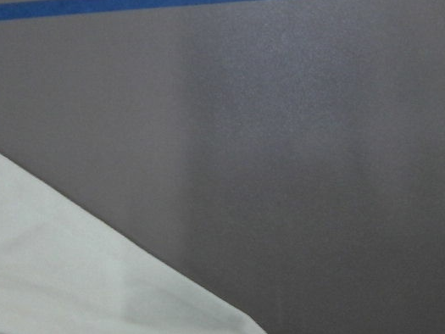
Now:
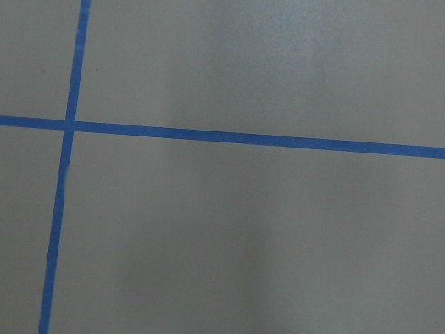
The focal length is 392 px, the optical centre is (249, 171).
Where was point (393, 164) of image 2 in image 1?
[442, 5]
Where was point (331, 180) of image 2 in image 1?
[327, 50]
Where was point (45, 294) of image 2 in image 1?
out of view
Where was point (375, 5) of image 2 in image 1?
out of view
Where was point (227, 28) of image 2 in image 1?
out of view
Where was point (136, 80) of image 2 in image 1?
out of view
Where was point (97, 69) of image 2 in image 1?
out of view
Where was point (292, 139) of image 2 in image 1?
out of view
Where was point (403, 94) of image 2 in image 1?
out of view
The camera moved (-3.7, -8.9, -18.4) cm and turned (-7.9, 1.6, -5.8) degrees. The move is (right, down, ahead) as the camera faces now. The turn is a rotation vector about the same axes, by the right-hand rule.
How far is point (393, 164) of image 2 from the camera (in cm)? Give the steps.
Match in image 1: (442, 5)
Lens distortion: small
Corrected for the turn = (442, 5) rotated by (7.9, -1.6, 5.8) degrees = (460, -38)
Parallax in y = -38 - 164 = -202 px
Pixels from centre = -38 - 171 = -209 px
Depth = (focal length * move down - pixels from centre * move ahead) / parallax = (392 * (-8.9) - (-209) * (-18.4)) / (-202) = (-3488.8 - 3845.6) / (-202) = -7334.4 / (-202) = 36.3 cm
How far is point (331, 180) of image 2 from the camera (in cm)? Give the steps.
Match in image 1: (327, 50)
Lens distortion: small
Corrected for the turn = (327, 50) rotated by (7.9, -1.6, 5.8) degrees = (335, -3)
Parallax in y = -3 - 180 = -183 px
Pixels from centre = -3 - 171 = -174 px
Depth = (focal length * move down - pixels from centre * move ahead) / parallax = (392 * (-8.9) - (-174) * (-18.4)) / (-183) = (-3488.8 - 3201.6) / (-183) = -6690.4 / (-183) = 36.6 cm
